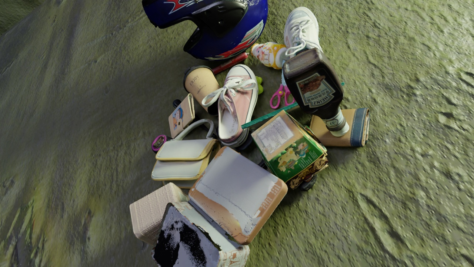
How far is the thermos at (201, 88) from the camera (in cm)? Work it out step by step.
Edge pixels: (183, 77), (218, 112)
Real span across the view ≈ 13.1 cm
Span in the image = √((218 - 183)² + (112 - 77)²) = 49 px
Focal length ≈ 340 px
Depth = focal length × real span / span in the image = 340 × 13.1 / 49 = 90.9 cm
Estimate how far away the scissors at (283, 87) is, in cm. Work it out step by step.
Edge pixels: (282, 71), (295, 101)
Real span across the view ≈ 7.9 cm
Span in the image = √((295 - 282)² + (101 - 71)²) = 33 px
Depth = focal length × real span / span in the image = 340 × 7.9 / 33 = 81.4 cm
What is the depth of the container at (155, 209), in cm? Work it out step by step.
Edge pixels: (174, 184), (135, 236)
Real span across the view ≈ 14.4 cm
Span in the image = √((174 - 135)² + (236 - 184)²) = 65 px
Depth = focal length × real span / span in the image = 340 × 14.4 / 65 = 75.3 cm
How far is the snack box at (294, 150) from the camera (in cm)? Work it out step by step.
Edge pixels: (261, 125), (312, 186)
Real span across the view ≈ 15.1 cm
Span in the image = √((312 - 261)² + (186 - 125)²) = 80 px
Depth = focal length × real span / span in the image = 340 × 15.1 / 80 = 64.2 cm
